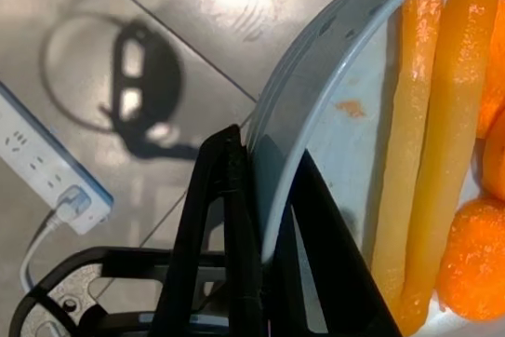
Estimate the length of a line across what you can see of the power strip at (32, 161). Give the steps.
Physical size ~ 6.2 cm
Endpoints: (19, 175), (56, 139)
Size in pixels = sqrt((56 - 19)**2 + (175 - 139)**2) = 52 px
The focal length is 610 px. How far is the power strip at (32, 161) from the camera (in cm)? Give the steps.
Distance from the camera = focal length * physical size / size in pixels = 610 * 6.2 / 52 = 72.7 cm
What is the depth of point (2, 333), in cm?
82.0
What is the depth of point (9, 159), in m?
0.719
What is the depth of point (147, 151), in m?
0.760
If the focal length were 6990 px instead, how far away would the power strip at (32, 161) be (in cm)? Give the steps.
Distance from the camera = focal length * physical size / size in pixels = 6990 * 6.2 / 52 = 833.4 cm
